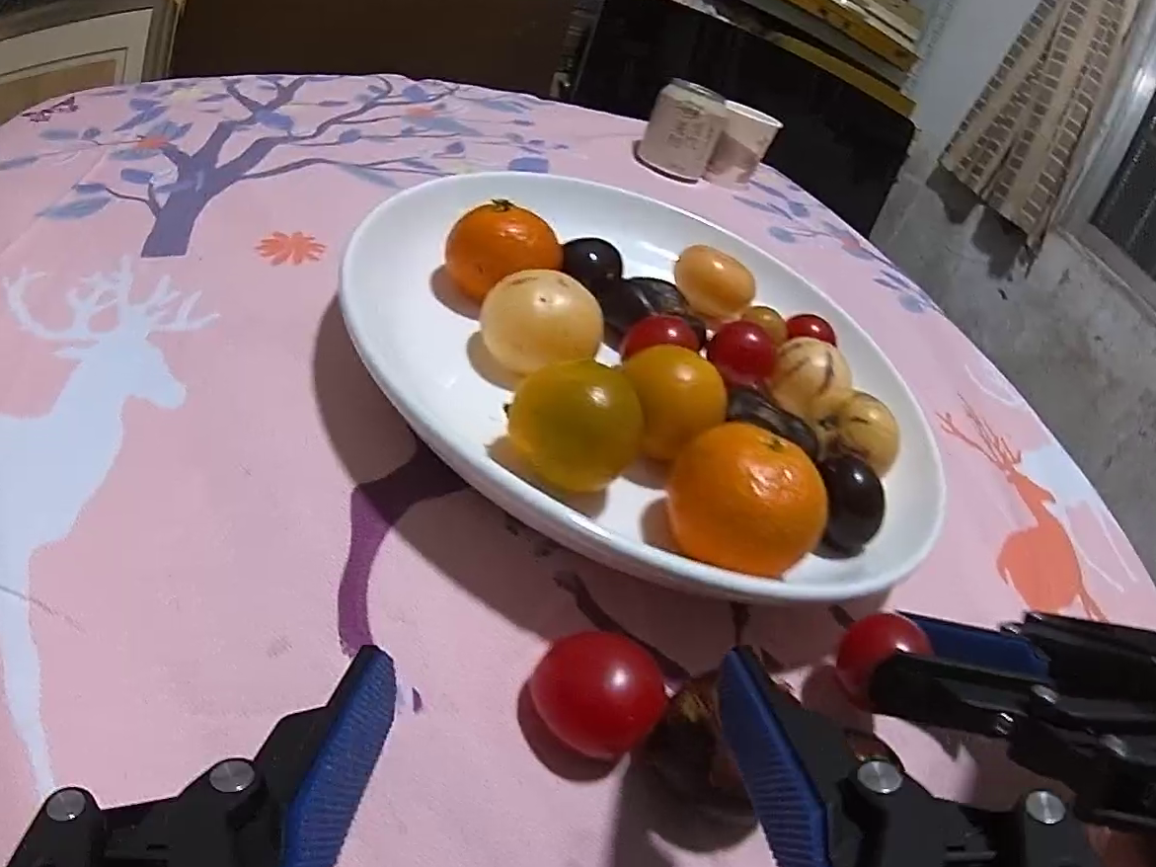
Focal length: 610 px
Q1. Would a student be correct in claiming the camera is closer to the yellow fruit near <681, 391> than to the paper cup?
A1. yes

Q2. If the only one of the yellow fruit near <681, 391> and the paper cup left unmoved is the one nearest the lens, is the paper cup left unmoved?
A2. no

